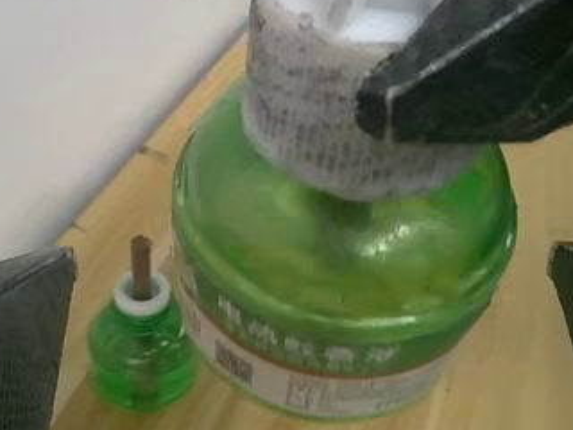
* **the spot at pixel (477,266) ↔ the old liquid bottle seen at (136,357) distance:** 0.208 meters.
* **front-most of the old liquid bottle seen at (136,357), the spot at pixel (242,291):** The spot at pixel (242,291).
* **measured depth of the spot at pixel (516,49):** 0.064 meters.
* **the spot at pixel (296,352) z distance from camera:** 0.094 meters.
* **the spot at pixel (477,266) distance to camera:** 0.095 meters.
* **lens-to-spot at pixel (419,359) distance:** 0.097 meters.
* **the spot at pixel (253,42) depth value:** 0.075 meters.
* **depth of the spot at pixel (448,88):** 0.064 meters.
